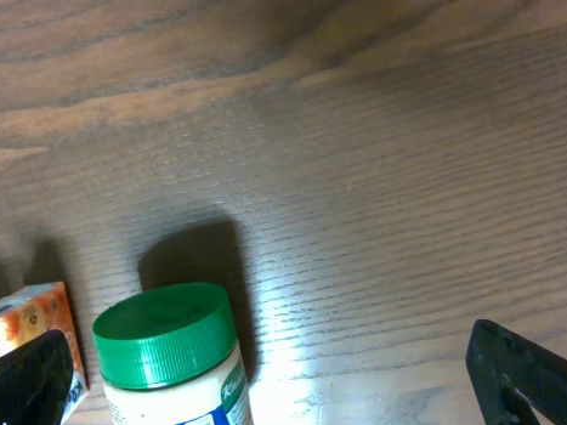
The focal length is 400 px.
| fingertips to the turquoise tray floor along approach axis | Not visible |
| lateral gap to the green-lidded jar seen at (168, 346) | 4 cm left |
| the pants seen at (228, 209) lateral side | Can't see any pants |
